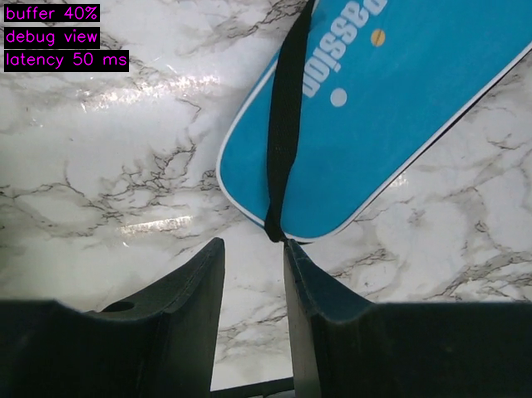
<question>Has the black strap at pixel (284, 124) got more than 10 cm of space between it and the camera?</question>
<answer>yes</answer>
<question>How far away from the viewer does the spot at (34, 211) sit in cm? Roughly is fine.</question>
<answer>~24 cm</answer>
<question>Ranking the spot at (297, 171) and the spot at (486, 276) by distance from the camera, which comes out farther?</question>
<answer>the spot at (486, 276)</answer>
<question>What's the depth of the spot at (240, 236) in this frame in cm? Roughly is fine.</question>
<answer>~26 cm</answer>
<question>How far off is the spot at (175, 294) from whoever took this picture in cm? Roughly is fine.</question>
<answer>~8 cm</answer>
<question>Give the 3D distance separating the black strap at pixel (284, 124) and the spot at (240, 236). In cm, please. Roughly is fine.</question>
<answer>~10 cm</answer>
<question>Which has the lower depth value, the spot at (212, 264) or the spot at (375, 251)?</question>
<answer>the spot at (212, 264)</answer>
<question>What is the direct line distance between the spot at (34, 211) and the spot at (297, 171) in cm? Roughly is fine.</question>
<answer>~20 cm</answer>
